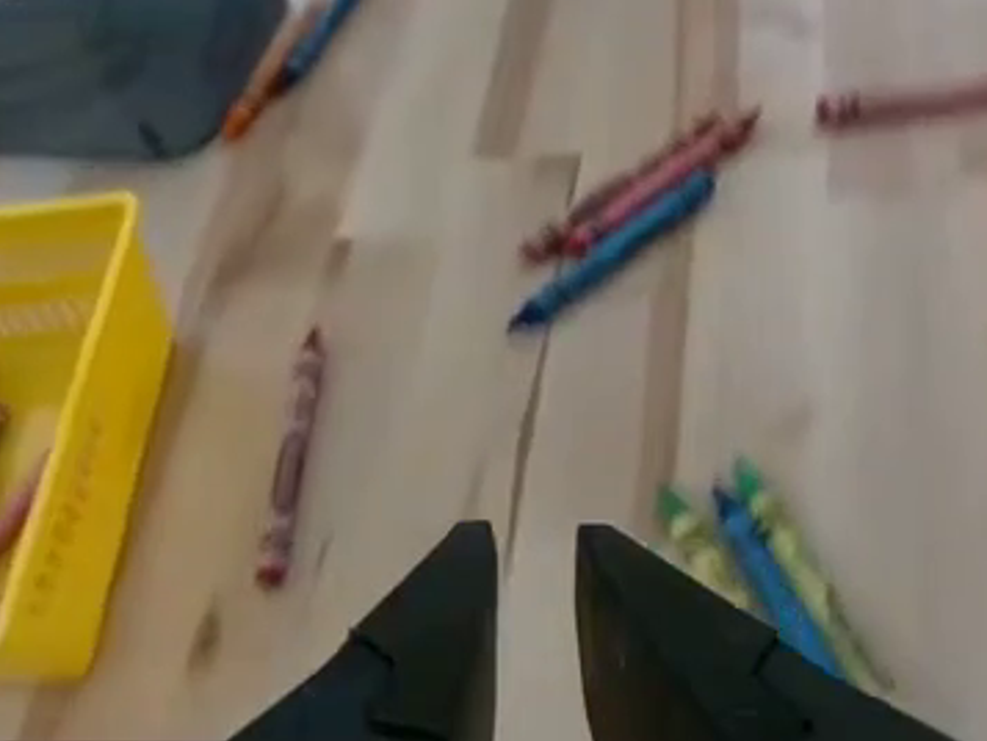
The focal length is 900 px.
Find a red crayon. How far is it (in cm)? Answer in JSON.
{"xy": [855, 109], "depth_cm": 32.0}
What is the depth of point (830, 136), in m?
0.319
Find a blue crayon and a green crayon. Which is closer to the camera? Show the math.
Blue crayon: at (684, 200), depth ≈ 30.7 cm
Green crayon: at (819, 595), depth ≈ 23.0 cm
Compare the depths: 23.0 < 30.7
Answer: green crayon
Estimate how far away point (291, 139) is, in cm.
37.3
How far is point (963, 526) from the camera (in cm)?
23.6
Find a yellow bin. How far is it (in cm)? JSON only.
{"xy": [20, 286], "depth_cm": 30.9}
